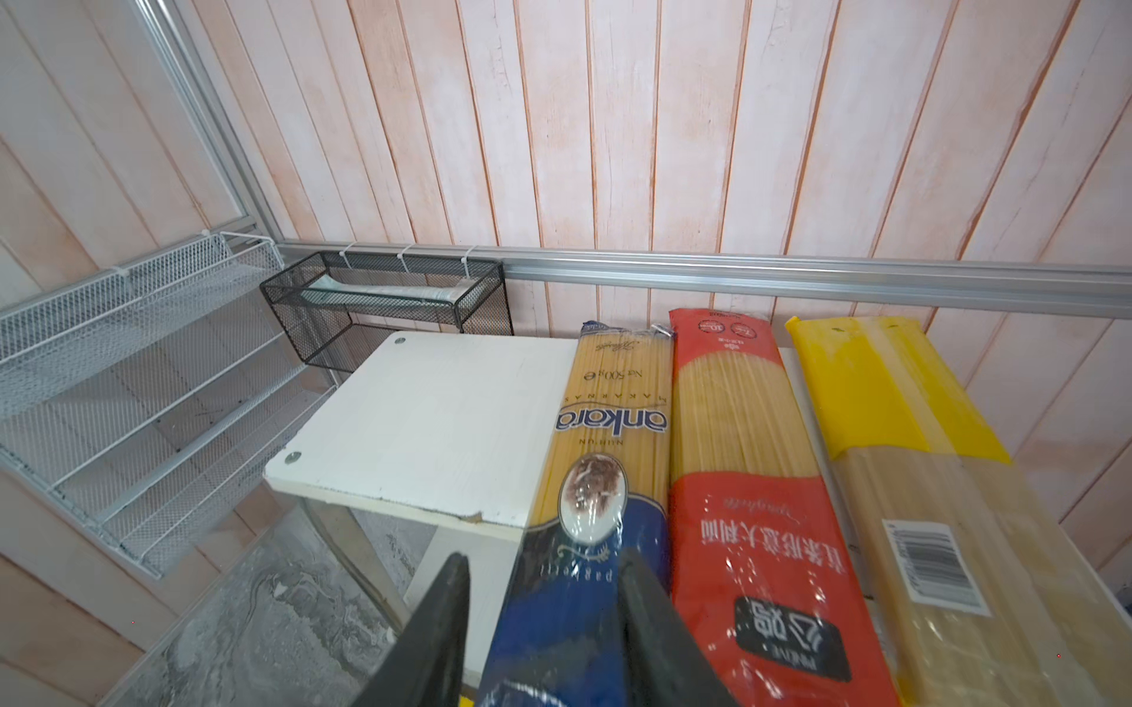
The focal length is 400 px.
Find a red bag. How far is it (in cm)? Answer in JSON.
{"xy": [734, 429], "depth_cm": 24.6}
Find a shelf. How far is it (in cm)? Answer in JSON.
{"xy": [428, 415], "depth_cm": 33.8}
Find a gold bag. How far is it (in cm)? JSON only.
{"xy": [613, 398], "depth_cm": 28.4}
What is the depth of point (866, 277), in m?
0.366
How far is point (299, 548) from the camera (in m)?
0.656
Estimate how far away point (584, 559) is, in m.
0.196
